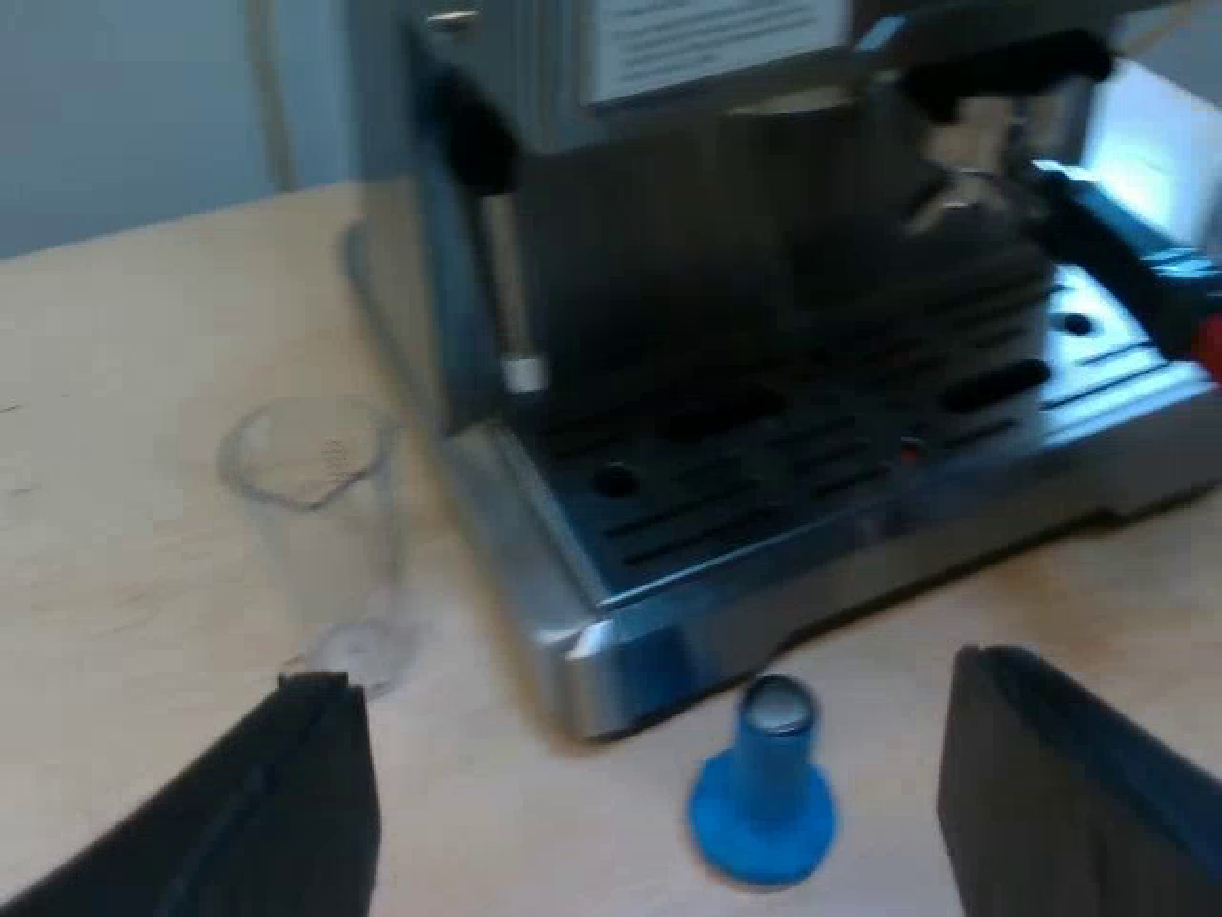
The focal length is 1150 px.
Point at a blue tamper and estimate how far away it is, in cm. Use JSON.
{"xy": [764, 793], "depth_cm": 36.7}
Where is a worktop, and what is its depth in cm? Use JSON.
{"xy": [115, 383], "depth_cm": 58.7}
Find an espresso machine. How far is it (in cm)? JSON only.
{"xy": [764, 287], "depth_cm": 49.8}
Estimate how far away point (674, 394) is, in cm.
48.3
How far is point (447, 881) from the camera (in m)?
0.389
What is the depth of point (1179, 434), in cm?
47.5
